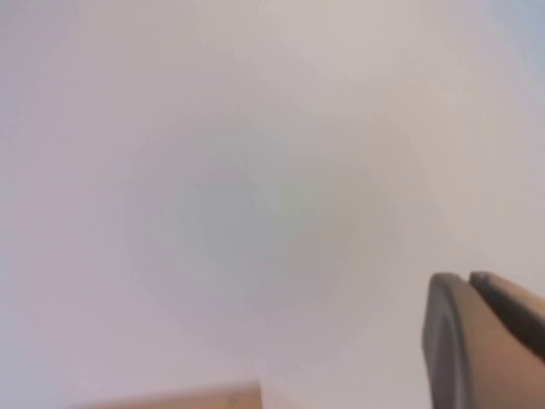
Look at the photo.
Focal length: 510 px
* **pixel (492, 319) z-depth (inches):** 3.6
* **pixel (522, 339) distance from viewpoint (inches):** 3.5
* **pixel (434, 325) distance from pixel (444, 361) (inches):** 0.5
